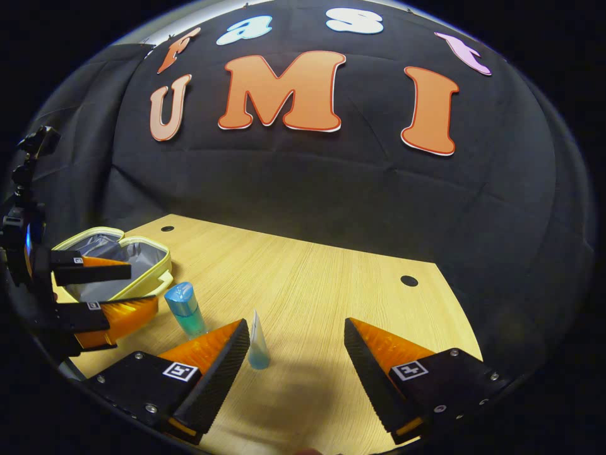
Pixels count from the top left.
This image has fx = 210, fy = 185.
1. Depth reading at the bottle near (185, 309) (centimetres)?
20.2 centimetres, roughly.
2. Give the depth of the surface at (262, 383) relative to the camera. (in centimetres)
It's 20.2 centimetres away.
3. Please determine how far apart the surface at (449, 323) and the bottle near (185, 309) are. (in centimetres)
I'd say 51.2 centimetres.
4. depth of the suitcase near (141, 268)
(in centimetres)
Approximately 40.1 centimetres.
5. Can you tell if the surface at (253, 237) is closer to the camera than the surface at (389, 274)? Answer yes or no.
No.
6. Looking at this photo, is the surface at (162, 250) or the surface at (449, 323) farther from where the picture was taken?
The more distant is the surface at (162, 250).
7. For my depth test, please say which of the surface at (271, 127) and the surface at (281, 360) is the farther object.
I'd go with the surface at (271, 127).
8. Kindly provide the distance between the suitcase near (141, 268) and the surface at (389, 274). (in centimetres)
Roughly 67.8 centimetres.
